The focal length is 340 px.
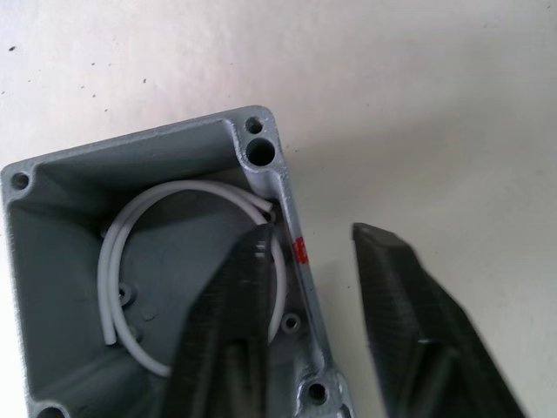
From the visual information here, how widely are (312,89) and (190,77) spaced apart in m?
0.050

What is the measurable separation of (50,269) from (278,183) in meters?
0.069

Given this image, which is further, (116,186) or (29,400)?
(116,186)

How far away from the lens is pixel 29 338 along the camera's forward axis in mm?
84

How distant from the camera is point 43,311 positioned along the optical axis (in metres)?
0.090

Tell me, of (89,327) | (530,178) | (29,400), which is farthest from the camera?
(530,178)

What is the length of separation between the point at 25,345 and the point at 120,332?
0.093 feet

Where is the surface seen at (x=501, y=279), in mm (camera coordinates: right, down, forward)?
(80, 26, 122)

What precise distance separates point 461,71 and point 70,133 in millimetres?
159

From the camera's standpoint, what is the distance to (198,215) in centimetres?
11.9

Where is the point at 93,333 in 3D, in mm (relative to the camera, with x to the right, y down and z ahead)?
(-58, 39, 105)

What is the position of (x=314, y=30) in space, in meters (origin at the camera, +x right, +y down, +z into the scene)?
(0.014, -0.073, 0.139)

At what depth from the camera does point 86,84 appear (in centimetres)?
13.8

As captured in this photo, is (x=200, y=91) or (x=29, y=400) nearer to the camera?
(x=29, y=400)

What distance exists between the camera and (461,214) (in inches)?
4.95

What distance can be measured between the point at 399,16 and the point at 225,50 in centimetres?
7.3

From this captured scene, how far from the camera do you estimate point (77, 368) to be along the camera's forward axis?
0.096 m

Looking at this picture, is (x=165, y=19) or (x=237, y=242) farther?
(x=165, y=19)

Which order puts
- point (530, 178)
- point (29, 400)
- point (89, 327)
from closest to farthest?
point (29, 400), point (89, 327), point (530, 178)

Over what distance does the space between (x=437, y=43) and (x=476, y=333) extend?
120mm

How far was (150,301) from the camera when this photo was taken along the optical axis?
119mm

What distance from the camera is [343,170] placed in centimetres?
12.9

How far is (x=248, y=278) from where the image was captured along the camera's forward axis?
0.071 meters
